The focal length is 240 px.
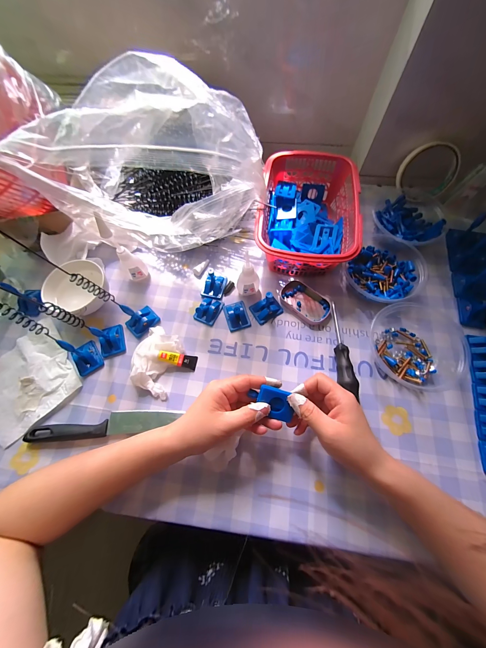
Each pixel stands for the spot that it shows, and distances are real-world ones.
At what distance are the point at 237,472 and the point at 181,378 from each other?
0.14 metres

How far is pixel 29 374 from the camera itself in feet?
1.10

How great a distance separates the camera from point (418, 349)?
33.4cm

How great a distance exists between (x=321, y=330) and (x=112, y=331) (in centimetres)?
31.3

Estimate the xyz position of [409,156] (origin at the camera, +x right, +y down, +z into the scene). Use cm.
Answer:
(29.3, -29.4, 41.7)

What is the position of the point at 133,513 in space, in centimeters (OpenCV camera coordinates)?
(-12.8, 22.1, 27.7)

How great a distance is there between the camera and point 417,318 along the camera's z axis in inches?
14.23

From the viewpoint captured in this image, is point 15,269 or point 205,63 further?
point 205,63

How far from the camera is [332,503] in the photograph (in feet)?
0.90

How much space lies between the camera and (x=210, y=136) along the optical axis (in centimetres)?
27.1

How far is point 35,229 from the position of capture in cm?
36.8

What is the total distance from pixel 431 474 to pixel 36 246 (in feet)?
2.08

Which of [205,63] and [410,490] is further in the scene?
[205,63]

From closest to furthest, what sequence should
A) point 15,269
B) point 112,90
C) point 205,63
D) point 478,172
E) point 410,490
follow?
point 410,490
point 112,90
point 478,172
point 15,269
point 205,63

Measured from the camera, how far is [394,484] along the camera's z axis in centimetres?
22.3

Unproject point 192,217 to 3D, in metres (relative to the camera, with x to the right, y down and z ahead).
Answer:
(-0.061, -0.128, 0.285)

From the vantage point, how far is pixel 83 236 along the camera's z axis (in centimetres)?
39.0

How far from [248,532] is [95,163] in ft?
1.71

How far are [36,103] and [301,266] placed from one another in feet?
1.52

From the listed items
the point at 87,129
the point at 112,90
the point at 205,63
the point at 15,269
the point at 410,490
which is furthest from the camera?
the point at 205,63

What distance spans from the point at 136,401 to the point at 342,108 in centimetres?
63.4

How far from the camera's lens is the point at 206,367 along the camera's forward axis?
1.123 ft
